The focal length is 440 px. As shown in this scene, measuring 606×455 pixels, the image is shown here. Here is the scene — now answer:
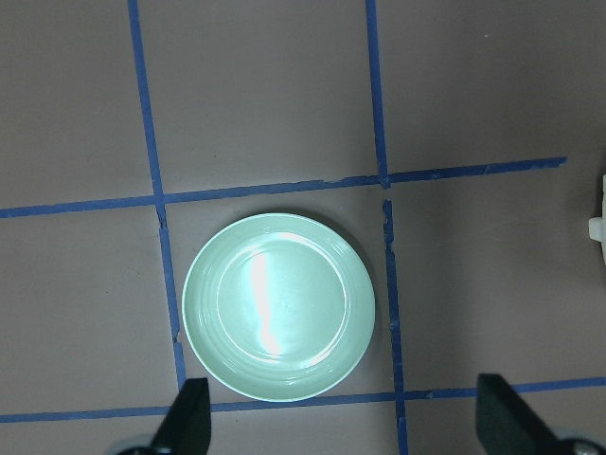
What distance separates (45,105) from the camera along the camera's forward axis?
1.546ft

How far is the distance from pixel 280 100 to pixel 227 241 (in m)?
0.160

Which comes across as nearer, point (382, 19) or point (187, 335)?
point (382, 19)

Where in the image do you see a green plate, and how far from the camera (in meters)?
(279, 307), 0.483 meters

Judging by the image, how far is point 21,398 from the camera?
1.688ft

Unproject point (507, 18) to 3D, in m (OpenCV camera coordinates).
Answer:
(0.201, -0.210, 0.440)

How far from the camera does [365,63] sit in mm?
451

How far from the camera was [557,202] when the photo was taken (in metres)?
0.459

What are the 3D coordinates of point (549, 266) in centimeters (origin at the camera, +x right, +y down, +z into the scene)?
(25.9, 4.3, 46.8)

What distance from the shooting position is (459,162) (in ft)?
1.506

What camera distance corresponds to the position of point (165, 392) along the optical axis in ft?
1.658

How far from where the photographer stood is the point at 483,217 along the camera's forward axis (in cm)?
46.5

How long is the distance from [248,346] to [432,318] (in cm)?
20.6

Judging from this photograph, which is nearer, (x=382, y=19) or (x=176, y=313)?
(x=382, y=19)

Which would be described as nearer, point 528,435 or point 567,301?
point 528,435

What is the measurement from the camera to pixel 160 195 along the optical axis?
47.8 centimetres

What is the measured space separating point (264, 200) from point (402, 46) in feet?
0.700

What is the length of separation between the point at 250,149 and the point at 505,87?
10.66 inches
